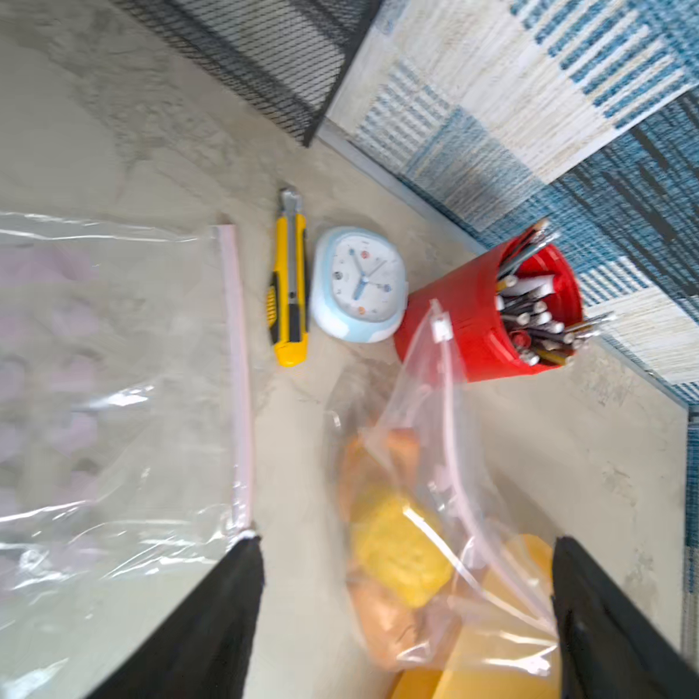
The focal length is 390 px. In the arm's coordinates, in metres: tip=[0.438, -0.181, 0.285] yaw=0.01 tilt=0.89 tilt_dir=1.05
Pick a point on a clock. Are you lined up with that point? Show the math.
Clock: pixel (357, 304)
Spot straight below the gripper: (232, 485)
Gap right in the picture ≈ 0.088 m
Gap up in the picture ≈ 0.149 m
Picture right, in the arm's axes = (cos(yaw), sin(yaw)) = (cos(0.01), sin(0.01)) = (1.000, 0.010)
Picture up, in the arm's axes = (-sin(yaw), cos(yaw)) = (-0.010, 1.000)
Move = gap right · picture right + gap up · picture up = 0.088 · (1.000, 0.010) + 0.149 · (-0.010, 1.000) = (0.087, 0.150) m
Target = tip + move = (0.438, -0.181) + (0.087, 0.150) = (0.525, -0.031) m
Distance to move = √(0.087² + 0.150²) = 0.173 m
Lined up (within 0.02 m)? 0.173 ≥ 0.02, so no
